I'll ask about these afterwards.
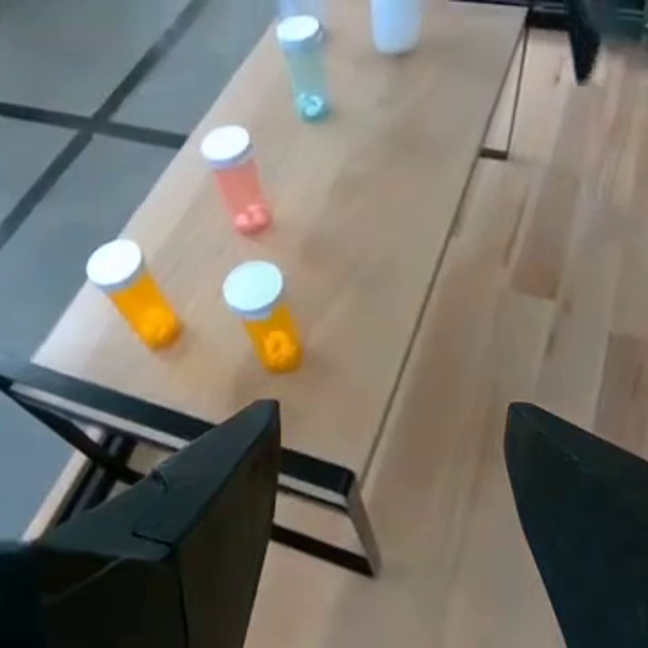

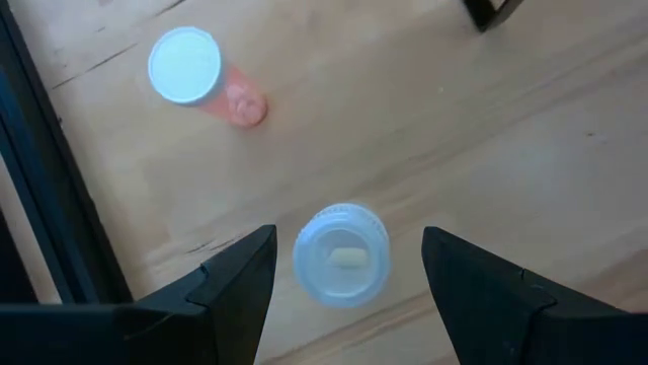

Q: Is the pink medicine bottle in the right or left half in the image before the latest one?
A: left
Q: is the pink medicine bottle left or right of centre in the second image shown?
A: left
